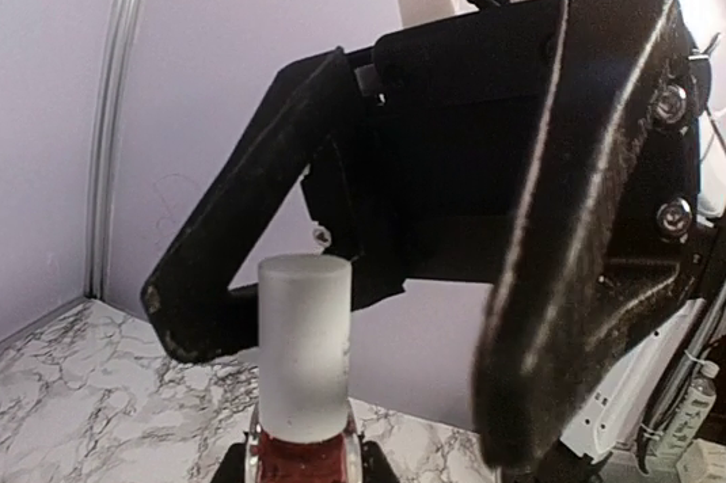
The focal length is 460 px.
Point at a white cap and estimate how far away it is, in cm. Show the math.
Location: (306, 289)
Opposite edges: (259, 349), (348, 349)
Apparent span = 348 - 259 = 89 px
Actual span ≈ 1.4 cm
Depth = focal length * actual span / apparent span = 460 * 1.4 / 89 = 7.2 cm
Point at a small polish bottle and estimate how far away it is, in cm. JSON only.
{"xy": [301, 476], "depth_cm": 6.7}
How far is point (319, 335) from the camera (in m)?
0.067
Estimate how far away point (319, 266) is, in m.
0.072
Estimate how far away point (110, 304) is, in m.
0.809
